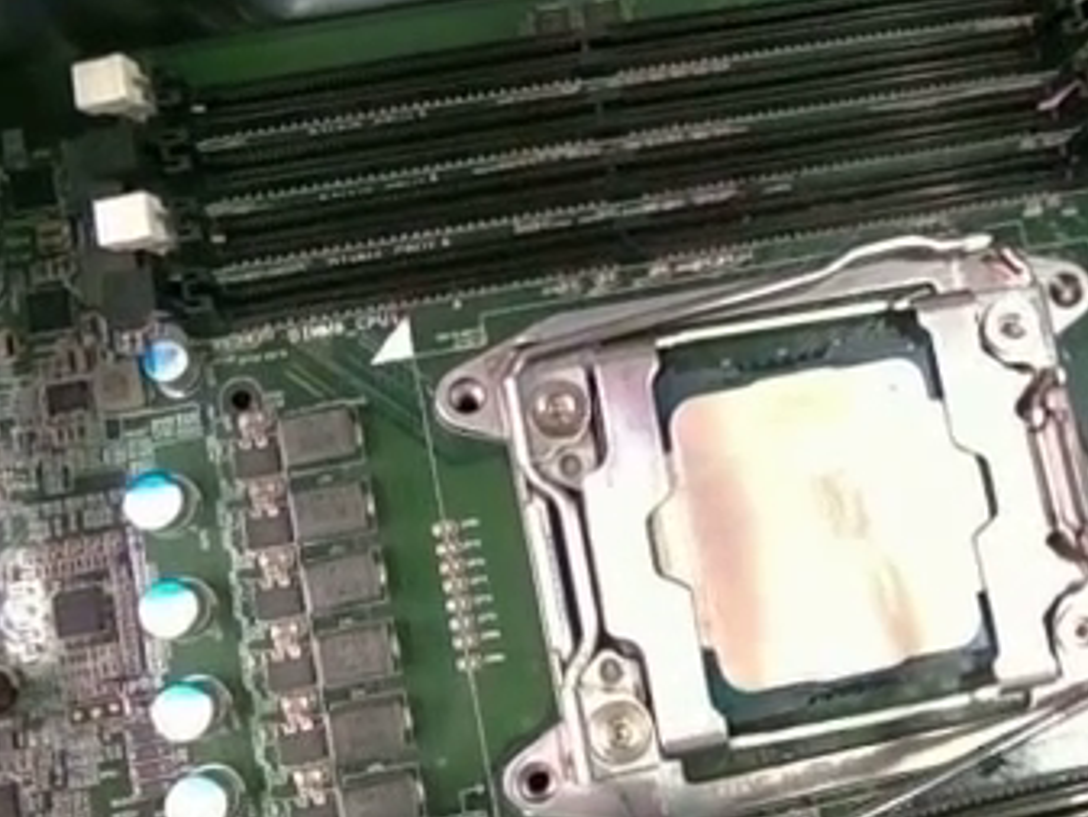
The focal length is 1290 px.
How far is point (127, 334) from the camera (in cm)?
18.5
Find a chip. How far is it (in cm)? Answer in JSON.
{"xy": [324, 434], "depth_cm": 18.0}
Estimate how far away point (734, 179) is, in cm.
19.8
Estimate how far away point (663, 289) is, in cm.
19.4
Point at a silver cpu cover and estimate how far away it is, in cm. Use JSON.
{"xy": [860, 515], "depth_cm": 18.3}
